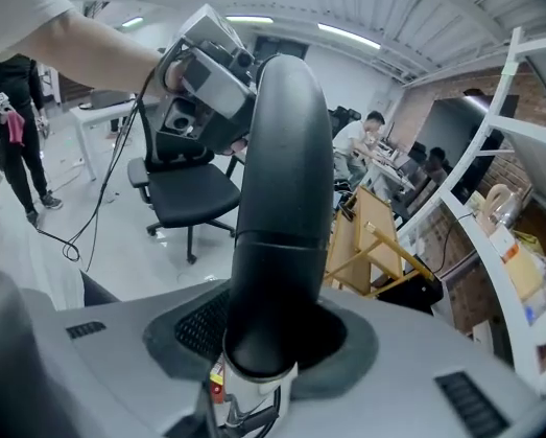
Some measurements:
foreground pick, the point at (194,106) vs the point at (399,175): The point at (194,106).
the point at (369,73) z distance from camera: 274.7 cm.
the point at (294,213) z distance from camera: 6.4 cm.
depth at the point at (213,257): 106.7 cm.
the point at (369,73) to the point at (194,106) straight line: 507.8 cm.
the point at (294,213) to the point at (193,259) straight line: 109.4 cm.
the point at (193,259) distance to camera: 97.6 cm.
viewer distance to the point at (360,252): 57.7 cm.
